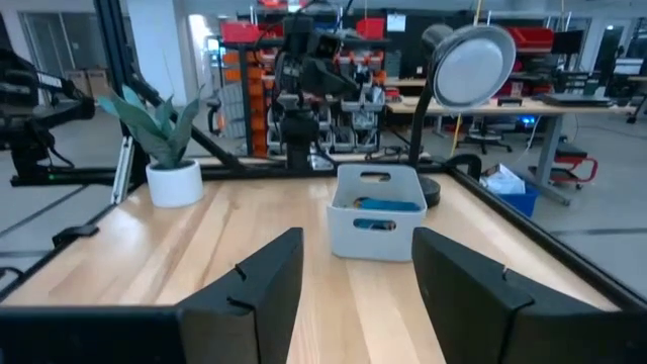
How much distance separates the camera from the point at <16, 251>?
Answer: 1.98 m, roughly.
Can you see whether the point at <259, 264> or the point at <555, 125> is farther from the camera?
Answer: the point at <555, 125>
Find the depth of the point at <11, 216>.
Answer: It's about 2.44 m away.
Depth estimate for the point at <233, 287>, please.
Answer: Roughly 0.06 m from the viewpoint.
Which is the more distant of the point at <396, 103> and the point at <351, 39>?
Answer: It would be the point at <396, 103>.
